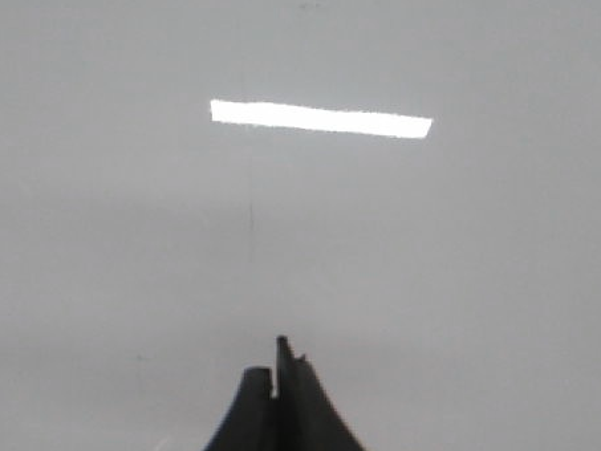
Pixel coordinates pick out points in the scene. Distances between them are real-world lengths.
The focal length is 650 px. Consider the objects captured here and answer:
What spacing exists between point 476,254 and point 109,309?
175 mm

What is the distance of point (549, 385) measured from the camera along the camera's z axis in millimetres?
321

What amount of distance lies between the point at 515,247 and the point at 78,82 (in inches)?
8.48

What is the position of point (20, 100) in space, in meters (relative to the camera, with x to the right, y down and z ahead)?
(-0.127, -0.057, 0.294)

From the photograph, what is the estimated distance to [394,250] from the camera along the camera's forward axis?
0.309m

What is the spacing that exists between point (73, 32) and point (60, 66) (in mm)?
16

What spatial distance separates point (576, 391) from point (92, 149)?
0.256 metres

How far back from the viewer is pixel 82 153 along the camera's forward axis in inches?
11.69

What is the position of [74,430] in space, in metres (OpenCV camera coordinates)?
(-0.108, 0.099, 0.309)

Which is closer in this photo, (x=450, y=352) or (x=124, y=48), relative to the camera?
(x=124, y=48)

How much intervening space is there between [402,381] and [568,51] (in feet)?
0.558

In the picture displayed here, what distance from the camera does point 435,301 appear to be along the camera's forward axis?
313 mm

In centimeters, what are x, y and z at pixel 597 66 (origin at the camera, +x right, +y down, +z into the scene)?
(13.5, -7.2, 30.8)

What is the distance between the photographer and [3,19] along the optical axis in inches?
11.43

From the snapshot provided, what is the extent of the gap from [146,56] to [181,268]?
9.8 cm

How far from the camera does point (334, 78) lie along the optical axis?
30.1 centimetres

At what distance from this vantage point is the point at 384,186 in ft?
1.004

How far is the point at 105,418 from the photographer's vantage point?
12.18 inches

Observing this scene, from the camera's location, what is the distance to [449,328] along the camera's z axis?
0.315 meters
